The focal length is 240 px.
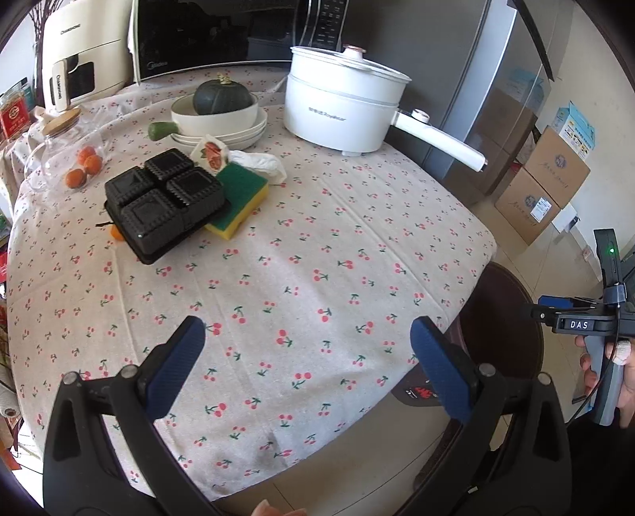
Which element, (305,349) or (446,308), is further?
(446,308)

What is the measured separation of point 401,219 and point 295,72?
31.1 centimetres

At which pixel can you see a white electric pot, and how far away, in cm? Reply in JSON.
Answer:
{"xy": [341, 107], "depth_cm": 34.7}

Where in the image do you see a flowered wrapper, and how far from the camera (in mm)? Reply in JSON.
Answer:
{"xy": [210, 153], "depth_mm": 307}

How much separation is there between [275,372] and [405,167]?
44.0 centimetres

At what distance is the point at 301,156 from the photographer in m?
0.397

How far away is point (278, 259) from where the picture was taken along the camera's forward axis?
0.256 metres

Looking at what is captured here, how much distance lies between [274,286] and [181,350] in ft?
0.525

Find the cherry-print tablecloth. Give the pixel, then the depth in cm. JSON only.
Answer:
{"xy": [317, 246], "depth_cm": 27.5}

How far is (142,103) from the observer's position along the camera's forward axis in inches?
13.97

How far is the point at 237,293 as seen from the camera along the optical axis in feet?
0.756

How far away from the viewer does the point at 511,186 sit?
3.049 ft

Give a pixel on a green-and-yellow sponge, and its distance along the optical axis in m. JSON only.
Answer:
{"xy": [240, 194], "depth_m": 0.265}

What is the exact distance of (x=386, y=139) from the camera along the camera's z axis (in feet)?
2.048

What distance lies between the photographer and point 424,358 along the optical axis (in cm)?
8.8

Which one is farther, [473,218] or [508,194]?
[508,194]

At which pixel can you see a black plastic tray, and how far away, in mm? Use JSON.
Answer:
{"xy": [165, 199], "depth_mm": 196}

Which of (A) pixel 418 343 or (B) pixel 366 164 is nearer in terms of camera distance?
(A) pixel 418 343

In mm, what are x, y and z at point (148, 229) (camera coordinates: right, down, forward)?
(-135, -17, 176)

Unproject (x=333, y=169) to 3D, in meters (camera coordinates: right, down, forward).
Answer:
(0.044, -0.133, 0.388)

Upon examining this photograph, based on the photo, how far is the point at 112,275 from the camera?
208mm

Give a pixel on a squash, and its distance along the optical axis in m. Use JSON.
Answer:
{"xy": [222, 98], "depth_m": 0.309}

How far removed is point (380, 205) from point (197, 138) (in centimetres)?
28.9
